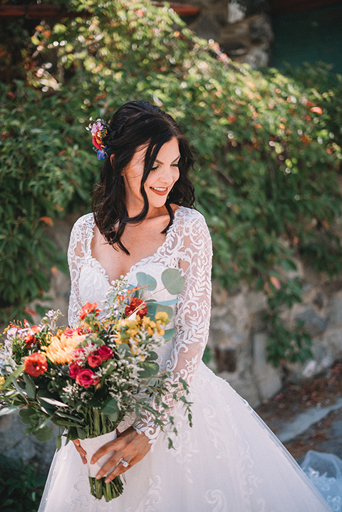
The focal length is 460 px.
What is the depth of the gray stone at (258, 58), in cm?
530.1
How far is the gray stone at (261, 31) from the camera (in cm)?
526.2
